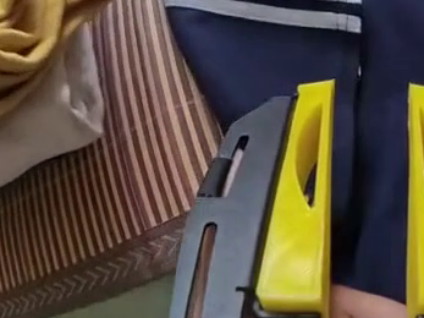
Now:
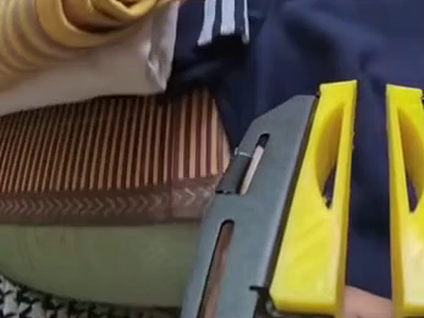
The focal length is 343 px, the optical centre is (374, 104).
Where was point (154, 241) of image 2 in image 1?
[152, 301]
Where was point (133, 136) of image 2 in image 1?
[88, 193]
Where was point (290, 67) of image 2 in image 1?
[235, 62]
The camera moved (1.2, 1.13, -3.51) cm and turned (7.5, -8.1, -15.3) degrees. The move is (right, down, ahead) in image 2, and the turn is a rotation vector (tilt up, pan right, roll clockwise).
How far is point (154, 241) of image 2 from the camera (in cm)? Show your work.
Match in image 1: (152, 301)
Lens distortion: too large to triangulate
Estimated depth ≈ 22.7 cm
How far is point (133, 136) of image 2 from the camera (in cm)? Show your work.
Match in image 1: (88, 193)
Lens distortion: too large to triangulate
Estimated depth ≈ 25.8 cm
